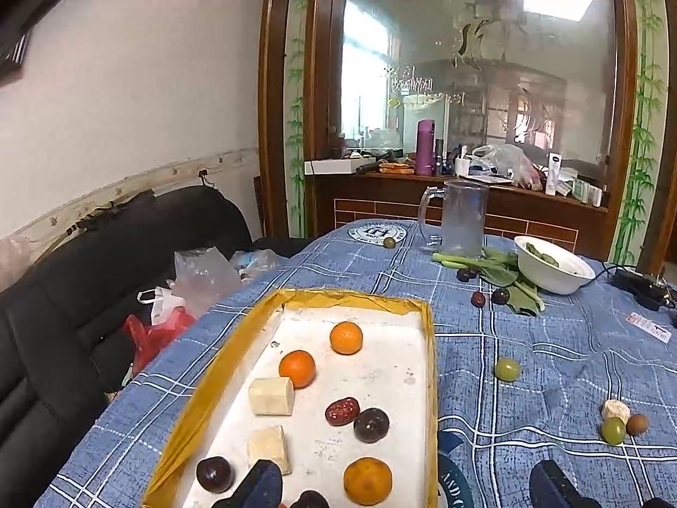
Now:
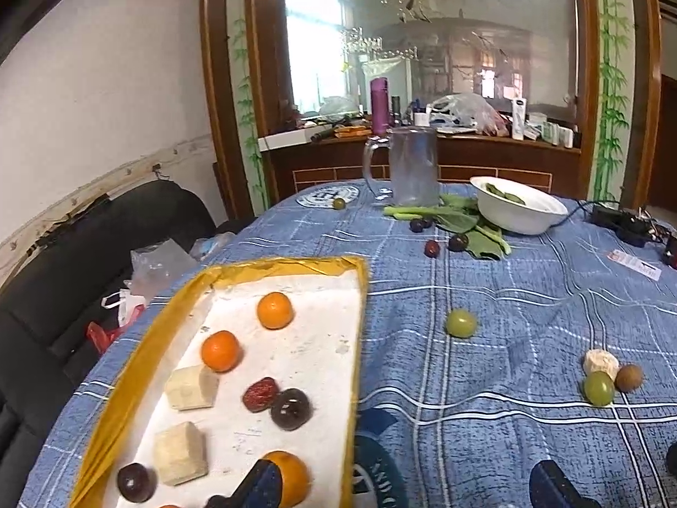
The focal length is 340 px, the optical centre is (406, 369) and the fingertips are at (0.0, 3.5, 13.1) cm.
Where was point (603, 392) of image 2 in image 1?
[616, 434]
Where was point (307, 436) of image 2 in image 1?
[383, 448]
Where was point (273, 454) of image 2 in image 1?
[365, 460]
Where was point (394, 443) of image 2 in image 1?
[461, 459]
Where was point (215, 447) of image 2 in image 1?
[297, 451]
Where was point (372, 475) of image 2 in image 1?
[444, 483]
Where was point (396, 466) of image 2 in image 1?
[464, 476]
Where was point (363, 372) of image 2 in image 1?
[430, 401]
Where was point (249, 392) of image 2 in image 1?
[332, 407]
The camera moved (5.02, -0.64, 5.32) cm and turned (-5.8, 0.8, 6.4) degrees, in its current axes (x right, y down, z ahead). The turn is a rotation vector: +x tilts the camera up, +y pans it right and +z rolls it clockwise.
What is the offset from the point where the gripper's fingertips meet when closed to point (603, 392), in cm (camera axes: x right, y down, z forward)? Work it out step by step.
Match in image 1: (616, 434)
Lens distortion: too large to triangulate
Estimated depth ≈ 21.5 cm
Right of the camera ≈ 14.2 cm
Down from the camera ≈ 1.7 cm
From the fingertips = (right, down, depth) − fingertips = (14.2, 1.7, 21.5) − (0.0, 3.5, 13.1) = (14.2, -1.8, 8.4) cm
Would the fingertips close on that exact spot? no
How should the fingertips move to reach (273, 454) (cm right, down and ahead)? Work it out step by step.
Match in image 1: (365, 460)
Lens distortion: too large to triangulate
Estimated depth ≈ 17.3 cm
Right of the camera ≈ -7.3 cm
Down from the camera ≈ 4.7 cm
From the fingertips = (right, down, depth) − fingertips = (-7.3, 4.7, 17.3) − (0.0, 3.5, 13.1) = (-7.3, 1.2, 4.2) cm
Would the fingertips close on that exact spot? no
